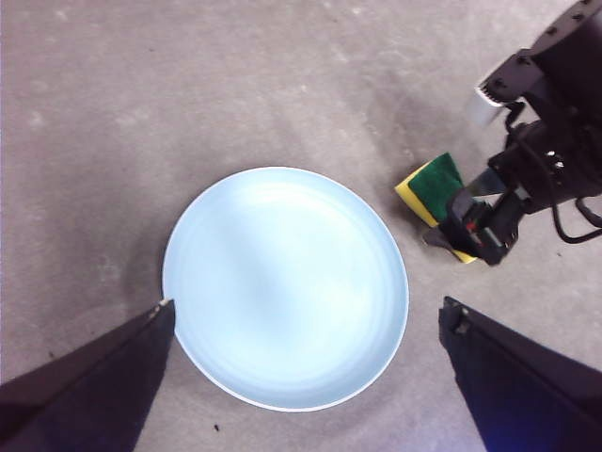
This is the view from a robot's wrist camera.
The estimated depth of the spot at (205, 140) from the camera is 0.406 m.
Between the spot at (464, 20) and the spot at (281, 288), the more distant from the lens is the spot at (464, 20).
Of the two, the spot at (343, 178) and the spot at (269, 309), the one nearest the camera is the spot at (269, 309).
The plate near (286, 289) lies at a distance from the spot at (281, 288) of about 0.004 m.
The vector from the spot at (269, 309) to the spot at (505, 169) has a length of 0.220 m.
